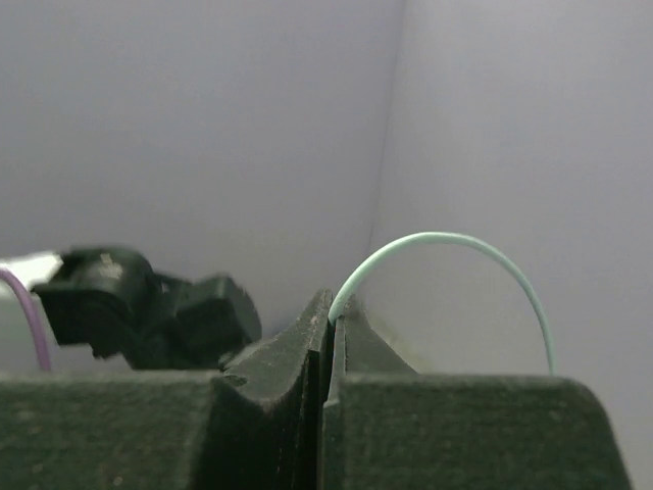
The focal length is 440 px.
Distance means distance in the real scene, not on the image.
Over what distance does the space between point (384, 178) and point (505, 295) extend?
38.7 centimetres

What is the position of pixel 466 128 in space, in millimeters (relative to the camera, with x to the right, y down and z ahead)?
(256, -213, 790)

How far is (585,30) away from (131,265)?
2.115 ft

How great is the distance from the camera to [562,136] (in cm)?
64.1

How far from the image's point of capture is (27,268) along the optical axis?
370mm

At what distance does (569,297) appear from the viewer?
0.677 metres

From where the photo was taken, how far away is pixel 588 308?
0.656m

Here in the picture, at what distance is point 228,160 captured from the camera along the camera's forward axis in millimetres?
811

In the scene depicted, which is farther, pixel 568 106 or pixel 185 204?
pixel 185 204

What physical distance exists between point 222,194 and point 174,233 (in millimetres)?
111

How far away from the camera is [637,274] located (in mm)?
585

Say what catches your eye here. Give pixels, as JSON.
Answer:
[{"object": "thin pale green wire", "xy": [443, 237]}]

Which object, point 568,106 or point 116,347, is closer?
point 116,347

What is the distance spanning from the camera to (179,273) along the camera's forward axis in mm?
859

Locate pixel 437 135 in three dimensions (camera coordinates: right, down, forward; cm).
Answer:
(21.6, -21.4, 85.1)

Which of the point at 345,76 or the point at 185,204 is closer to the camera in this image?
the point at 185,204

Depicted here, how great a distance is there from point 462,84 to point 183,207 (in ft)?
1.794

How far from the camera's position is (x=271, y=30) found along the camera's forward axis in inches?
29.42
